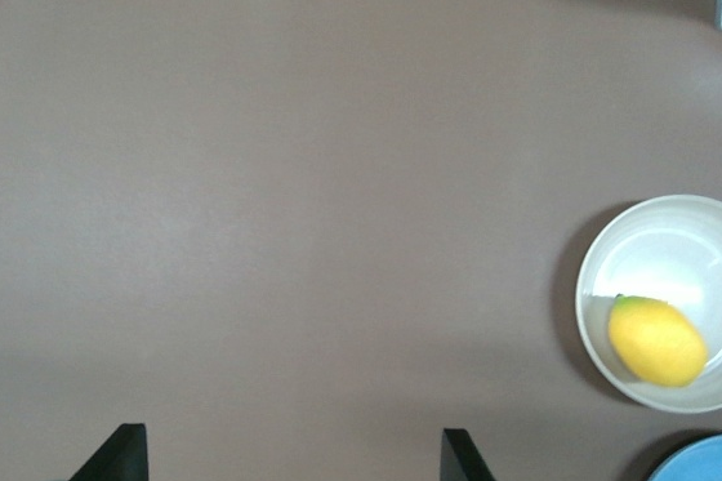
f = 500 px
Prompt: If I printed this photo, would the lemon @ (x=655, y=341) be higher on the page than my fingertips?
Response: Yes.

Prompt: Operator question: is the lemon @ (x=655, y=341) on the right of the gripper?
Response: Yes

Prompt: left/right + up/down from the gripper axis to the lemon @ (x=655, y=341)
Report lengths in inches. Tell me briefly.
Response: Go 11.5 inches to the right and 1.1 inches down.

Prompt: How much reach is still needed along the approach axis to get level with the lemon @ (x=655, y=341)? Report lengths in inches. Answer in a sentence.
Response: For the fingertips to be even with the lemon @ (x=655, y=341), the arm must advance 10.2 inches.

